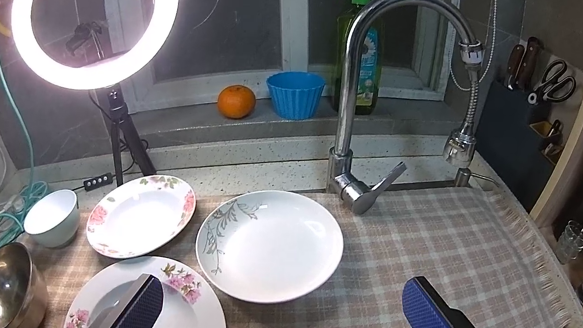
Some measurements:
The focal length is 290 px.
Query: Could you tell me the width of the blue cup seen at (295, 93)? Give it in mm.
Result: 94 millimetres
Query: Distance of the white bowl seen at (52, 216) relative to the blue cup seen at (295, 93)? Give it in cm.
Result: 48.1 centimetres
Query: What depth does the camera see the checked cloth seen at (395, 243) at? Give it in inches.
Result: 14.6 inches
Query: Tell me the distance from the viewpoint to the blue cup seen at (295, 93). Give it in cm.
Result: 48.5 centimetres
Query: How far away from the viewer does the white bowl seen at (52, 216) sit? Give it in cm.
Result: 36.7 centimetres
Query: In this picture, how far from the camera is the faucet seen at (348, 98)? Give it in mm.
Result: 347 millimetres
